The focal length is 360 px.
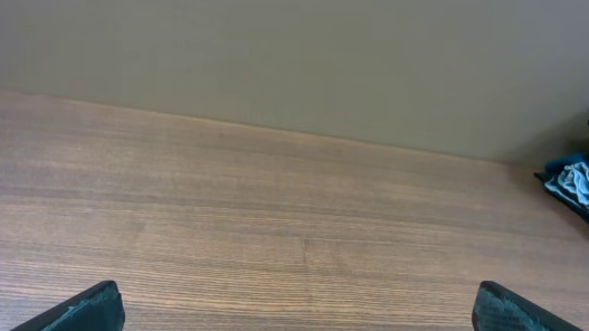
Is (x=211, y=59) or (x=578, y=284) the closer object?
(x=578, y=284)

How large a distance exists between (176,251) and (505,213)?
459mm

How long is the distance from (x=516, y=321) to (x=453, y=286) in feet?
1.059

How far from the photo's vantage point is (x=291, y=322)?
0.288 metres

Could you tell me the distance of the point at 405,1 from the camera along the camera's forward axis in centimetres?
52.6

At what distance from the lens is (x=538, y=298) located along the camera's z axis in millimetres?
373

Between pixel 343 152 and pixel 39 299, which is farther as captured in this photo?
pixel 343 152

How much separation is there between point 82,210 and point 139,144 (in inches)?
5.80

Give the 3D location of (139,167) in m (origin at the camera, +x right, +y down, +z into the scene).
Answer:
(-0.186, 0.002, 0.438)

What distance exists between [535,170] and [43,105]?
85.7 cm

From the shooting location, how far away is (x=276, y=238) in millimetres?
375

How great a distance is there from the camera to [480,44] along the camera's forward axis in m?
0.566

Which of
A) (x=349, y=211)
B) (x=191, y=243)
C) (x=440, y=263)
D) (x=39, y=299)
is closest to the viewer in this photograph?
(x=39, y=299)

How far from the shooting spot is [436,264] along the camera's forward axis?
0.388 m

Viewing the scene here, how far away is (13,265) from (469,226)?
0.488 meters

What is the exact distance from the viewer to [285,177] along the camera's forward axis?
485 mm

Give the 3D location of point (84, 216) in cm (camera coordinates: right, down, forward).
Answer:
(-20.0, 4.8, 34.7)

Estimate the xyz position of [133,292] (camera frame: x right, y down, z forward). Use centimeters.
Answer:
(-12.6, 10.0, 28.4)

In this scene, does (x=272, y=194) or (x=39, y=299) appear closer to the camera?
(x=39, y=299)

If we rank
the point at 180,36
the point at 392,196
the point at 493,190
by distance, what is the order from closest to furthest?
the point at 392,196 < the point at 180,36 < the point at 493,190

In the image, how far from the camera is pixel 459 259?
40.4 centimetres

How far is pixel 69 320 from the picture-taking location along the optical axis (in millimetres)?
75

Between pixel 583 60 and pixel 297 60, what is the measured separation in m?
0.477
